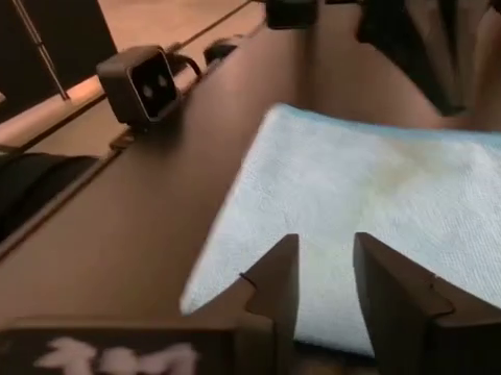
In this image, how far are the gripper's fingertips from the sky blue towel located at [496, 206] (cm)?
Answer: 12.4 cm
